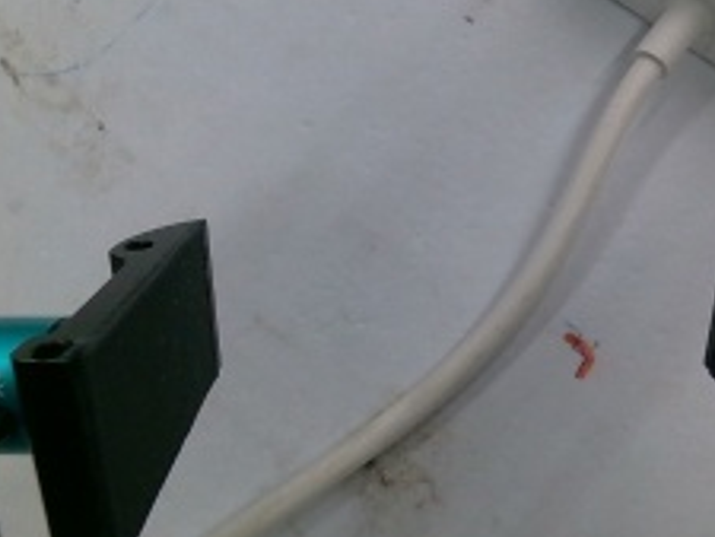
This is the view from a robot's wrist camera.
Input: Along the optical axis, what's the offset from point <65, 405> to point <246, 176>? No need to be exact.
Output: 0.11 meters
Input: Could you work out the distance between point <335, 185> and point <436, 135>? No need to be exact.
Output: 0.03 meters
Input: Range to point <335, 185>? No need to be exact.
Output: 0.18 meters
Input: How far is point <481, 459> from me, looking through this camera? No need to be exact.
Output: 0.17 meters
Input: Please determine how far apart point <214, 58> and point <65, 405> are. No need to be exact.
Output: 0.14 meters
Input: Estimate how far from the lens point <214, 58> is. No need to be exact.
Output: 0.19 meters
